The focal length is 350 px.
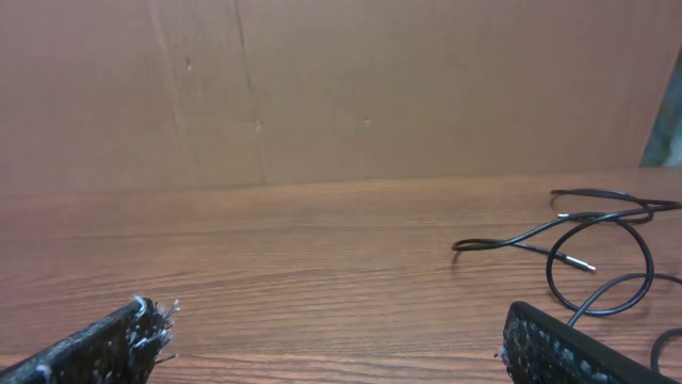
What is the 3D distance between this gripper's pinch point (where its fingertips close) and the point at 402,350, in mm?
237

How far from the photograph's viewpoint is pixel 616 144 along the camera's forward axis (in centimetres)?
58.3

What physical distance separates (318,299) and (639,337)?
0.286 meters

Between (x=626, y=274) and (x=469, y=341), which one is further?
(x=626, y=274)

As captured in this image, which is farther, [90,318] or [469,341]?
[90,318]

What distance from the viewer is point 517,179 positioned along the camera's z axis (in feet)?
1.928

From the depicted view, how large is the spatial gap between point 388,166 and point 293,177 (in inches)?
6.92

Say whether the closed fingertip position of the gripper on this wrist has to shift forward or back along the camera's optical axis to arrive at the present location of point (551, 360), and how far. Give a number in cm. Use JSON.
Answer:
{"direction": "back", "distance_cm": 2.0}

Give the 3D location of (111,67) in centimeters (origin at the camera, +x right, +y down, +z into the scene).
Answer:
(-38.7, -20.9, 58.5)

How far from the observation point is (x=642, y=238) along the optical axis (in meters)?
0.411

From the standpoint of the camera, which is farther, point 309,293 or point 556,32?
point 556,32

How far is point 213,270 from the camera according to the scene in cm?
42.4

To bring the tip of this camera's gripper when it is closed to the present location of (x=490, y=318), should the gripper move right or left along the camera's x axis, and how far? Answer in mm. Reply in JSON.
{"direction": "right", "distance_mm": 143}

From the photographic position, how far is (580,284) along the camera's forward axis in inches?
13.89

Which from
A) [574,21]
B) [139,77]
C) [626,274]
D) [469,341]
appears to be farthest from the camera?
[139,77]

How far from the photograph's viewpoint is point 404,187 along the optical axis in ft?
1.961

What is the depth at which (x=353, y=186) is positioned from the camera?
61.9cm

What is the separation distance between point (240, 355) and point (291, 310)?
65 mm

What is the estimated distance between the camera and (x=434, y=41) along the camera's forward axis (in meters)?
0.535

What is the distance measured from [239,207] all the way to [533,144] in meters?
0.512

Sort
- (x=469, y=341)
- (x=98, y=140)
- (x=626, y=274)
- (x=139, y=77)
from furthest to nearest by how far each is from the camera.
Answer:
(x=98, y=140) > (x=139, y=77) > (x=626, y=274) > (x=469, y=341)

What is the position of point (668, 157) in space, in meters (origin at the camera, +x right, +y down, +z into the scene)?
(0.565, -0.056, 0.587)

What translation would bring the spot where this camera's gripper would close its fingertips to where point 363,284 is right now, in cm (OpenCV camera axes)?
(2.9, 6.8, 28.5)

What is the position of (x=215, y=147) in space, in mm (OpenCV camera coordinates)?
(-224, -77, 632)

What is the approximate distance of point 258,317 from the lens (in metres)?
0.347

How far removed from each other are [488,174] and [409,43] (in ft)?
0.874

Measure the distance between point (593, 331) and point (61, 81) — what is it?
2.724 feet
